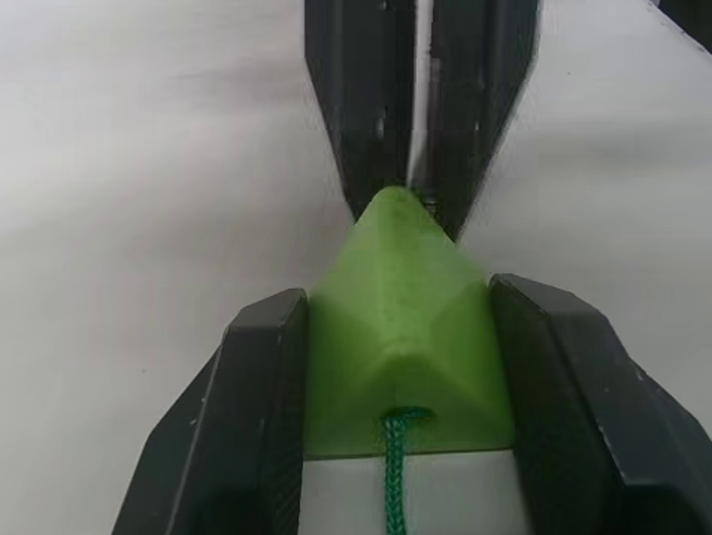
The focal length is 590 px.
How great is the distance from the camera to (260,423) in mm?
64

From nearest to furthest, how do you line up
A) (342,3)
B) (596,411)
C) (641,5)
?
(596,411) → (342,3) → (641,5)

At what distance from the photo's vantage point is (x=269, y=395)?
0.07 meters

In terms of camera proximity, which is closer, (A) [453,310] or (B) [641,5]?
(A) [453,310]

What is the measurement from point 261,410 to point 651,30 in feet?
0.46

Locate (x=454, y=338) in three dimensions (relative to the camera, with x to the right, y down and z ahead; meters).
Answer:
(0.013, 0.010, 0.081)

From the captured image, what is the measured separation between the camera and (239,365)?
2.69 inches

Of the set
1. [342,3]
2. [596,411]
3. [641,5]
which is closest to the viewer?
[596,411]

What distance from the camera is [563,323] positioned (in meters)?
0.07

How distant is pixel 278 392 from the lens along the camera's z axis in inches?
2.61

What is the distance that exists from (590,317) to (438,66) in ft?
0.15

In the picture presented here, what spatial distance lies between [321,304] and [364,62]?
0.125 ft

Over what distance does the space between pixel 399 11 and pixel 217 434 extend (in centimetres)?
6.7

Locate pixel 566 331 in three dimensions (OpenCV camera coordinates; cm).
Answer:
(2.5, 0.8, 7.2)

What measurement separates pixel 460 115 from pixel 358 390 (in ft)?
0.15

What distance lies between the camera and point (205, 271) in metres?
0.11

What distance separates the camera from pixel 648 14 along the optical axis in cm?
15.2

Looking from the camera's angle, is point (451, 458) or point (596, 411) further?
point (451, 458)

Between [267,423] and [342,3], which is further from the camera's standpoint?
[342,3]

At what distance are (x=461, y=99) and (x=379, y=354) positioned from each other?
0.139ft

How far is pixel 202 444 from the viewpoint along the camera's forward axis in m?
0.06

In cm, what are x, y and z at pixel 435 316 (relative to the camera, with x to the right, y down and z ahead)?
(1.1, 0.7, 8.1)

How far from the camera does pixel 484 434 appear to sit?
0.278ft
